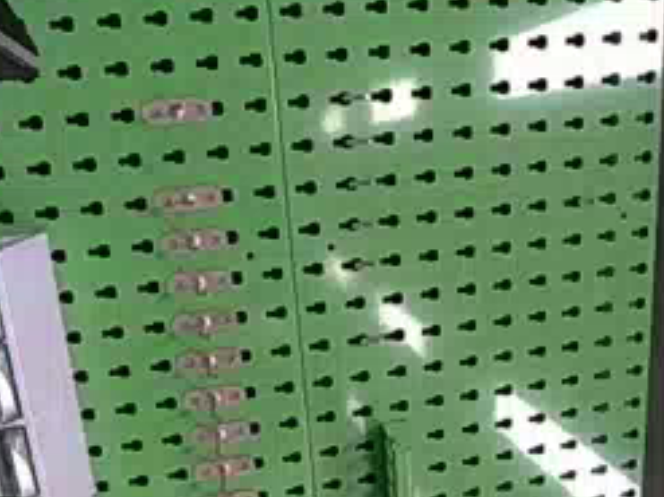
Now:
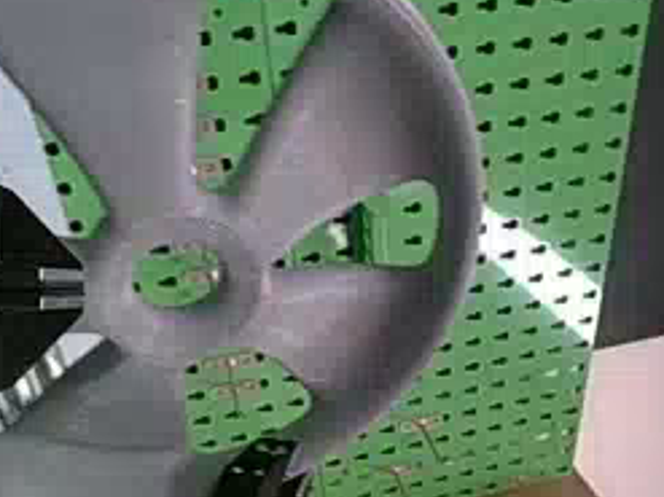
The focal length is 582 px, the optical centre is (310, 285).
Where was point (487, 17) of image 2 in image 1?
[503, 229]
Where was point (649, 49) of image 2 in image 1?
[659, 249]
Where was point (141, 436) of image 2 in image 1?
out of view
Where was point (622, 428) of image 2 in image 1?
out of view
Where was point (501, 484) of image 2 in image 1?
out of view
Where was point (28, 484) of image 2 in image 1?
out of view
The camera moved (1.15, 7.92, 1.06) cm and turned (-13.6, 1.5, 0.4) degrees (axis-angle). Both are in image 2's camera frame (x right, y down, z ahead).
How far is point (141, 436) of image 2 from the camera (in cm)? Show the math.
In image 1: out of view, so can't triangulate
Depth by eye: about 30.7 cm
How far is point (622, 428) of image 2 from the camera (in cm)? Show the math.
In image 1: out of view, so can't triangulate
Depth by eye: about 125.1 cm
